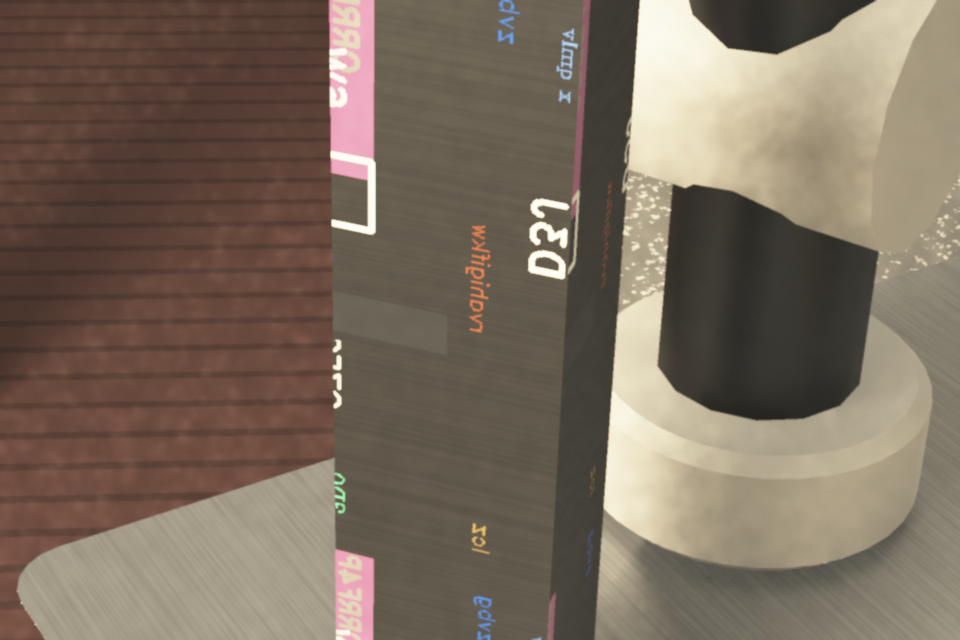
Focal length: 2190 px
- depth at the spot at 641,372: 55.0 cm
- estimated depth of the spot at 672,496: 53.1 cm
- closer: the spot at 208,281 or the spot at 730,311: the spot at 730,311
- deeper object, the spot at 610,517 vs the spot at 35,496: the spot at 35,496
